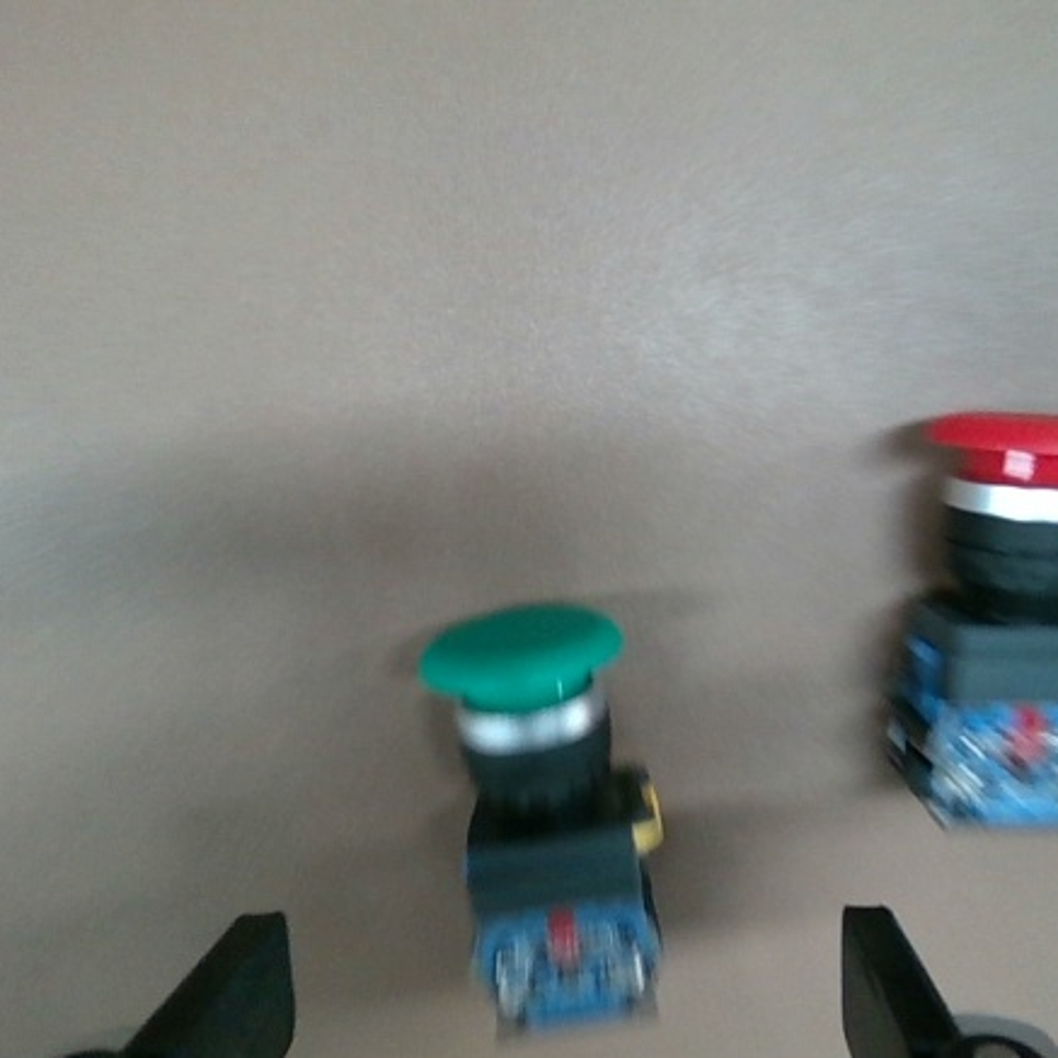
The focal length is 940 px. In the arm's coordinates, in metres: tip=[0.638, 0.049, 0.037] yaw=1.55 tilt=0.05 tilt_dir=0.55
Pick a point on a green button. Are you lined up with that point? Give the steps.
Green button: pixel (553, 809)
Spot straight below the gripper: (568, 886)
Offset right in the image ≈ -0.003 m
Offset up in the image ≈ 0.013 m
Image right, in the arm's axes = (cos(yaw), sin(yaw)) = (cos(1.55), sin(1.55)) = (0.021, 1.000)
Image up, in the arm's axes = (-sin(yaw), cos(yaw)) = (-1.000, 0.021)
Move = offset right × image right + offset up × image up = -0.003 × (0.021, 1.000) + 0.013 × (-1.000, 0.021) = (-0.013, -0.003) m
Target = tip + move = (0.638, 0.049) + (-0.013, -0.003) = (0.625, 0.046) m
Length of the move = √((-0.013)² + (-0.003)²) = 0.013 m
Lined up (within 0.02 m)? 0.013 < 0.02, so yes
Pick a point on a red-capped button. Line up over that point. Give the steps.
Red-capped button: pixel (1020, 621)
Spot straight below the gripper: (568, 886)
Offset right in the image ≈ 0.086 m
Offset up in the image ≈ 0.049 m
Image right, in the arm's axes = (cos(yaw), sin(yaw)) = (cos(1.55), sin(1.55)) = (0.021, 1.000)
Image up, in the arm's axes = (-sin(yaw), cos(yaw)) = (-1.000, 0.021)
Move = offset right × image right + offset up × image up = 0.086 × (0.021, 1.000) + 0.049 × (-1.000, 0.021) = (-0.047, 0.087) m
Target = tip + move = (0.638, 0.049) + (-0.047, 0.087) = (0.591, 0.136) m
Length of the move = √((-0.047)² + 0.087²) = 0.099 m
Lined up before moving (within 0.02 m)? 0.099 ≥ 0.02, so no
